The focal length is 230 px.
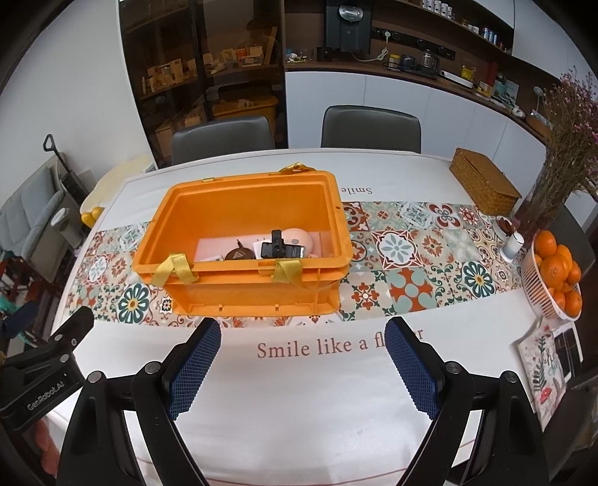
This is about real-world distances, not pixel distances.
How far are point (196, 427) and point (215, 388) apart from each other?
75 mm

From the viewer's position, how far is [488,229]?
1.612 feet

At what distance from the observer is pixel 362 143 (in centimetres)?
73.0

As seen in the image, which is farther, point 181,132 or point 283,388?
point 181,132

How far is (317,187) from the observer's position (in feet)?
1.233

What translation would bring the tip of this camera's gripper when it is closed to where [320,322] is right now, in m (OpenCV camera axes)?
(0.028, 0.069, 0.233)

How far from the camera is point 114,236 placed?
1.629ft

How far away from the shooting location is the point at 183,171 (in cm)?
66.8

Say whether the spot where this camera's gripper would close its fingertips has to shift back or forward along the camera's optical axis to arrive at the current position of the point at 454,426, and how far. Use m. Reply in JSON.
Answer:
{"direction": "back", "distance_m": 0.085}

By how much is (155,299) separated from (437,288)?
1.824ft

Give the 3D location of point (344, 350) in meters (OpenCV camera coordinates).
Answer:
(0.065, 0.144, 0.333)

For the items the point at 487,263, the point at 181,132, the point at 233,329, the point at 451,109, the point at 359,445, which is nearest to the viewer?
the point at 359,445

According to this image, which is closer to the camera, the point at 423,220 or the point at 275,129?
the point at 423,220

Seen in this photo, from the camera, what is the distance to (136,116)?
2.910 feet

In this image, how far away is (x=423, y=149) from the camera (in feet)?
3.828

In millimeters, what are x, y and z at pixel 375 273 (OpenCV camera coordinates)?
(137, 29, 418)

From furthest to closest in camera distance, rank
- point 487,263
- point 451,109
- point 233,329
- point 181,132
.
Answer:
point 451,109 → point 181,132 → point 487,263 → point 233,329

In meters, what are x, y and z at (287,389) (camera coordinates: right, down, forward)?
(-0.022, 0.193, 0.298)

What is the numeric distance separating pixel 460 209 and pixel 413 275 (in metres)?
0.318

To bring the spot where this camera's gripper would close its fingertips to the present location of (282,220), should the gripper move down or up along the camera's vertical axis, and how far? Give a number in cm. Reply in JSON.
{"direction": "up", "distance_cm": 10.8}

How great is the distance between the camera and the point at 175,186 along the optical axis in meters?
0.361

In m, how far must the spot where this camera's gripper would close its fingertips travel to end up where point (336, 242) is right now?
0.172

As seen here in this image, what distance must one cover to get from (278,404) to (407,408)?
0.643 ft

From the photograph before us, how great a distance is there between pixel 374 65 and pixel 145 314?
5.285 feet

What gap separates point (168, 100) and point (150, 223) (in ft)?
4.146

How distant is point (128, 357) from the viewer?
0.308 meters

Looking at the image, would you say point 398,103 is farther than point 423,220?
Yes
